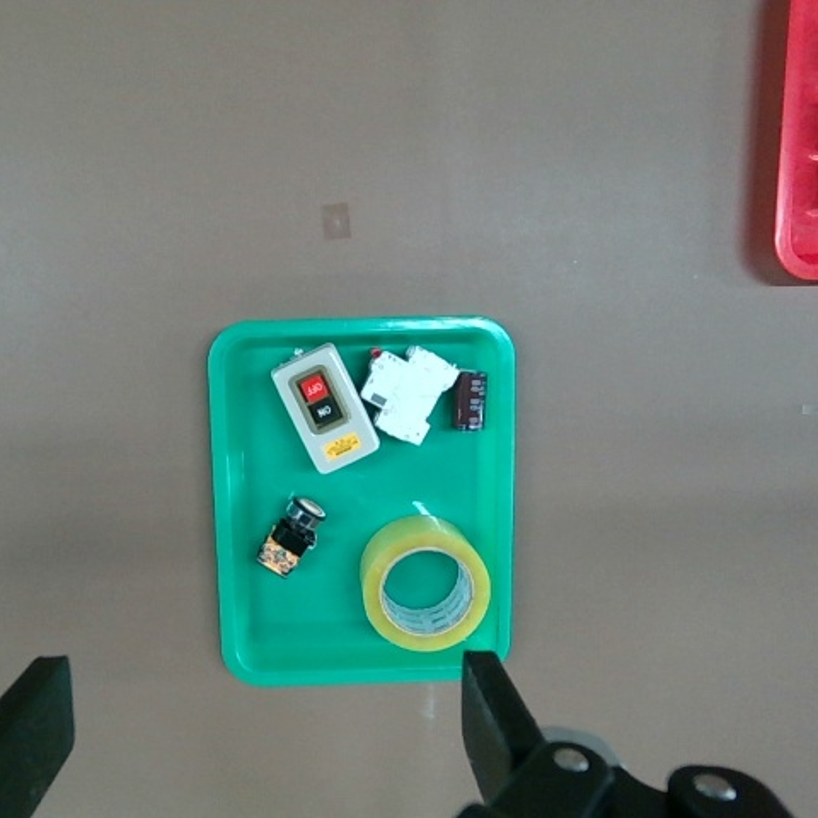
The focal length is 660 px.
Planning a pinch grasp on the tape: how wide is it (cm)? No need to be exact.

11

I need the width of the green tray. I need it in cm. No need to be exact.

27

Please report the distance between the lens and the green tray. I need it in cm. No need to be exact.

63

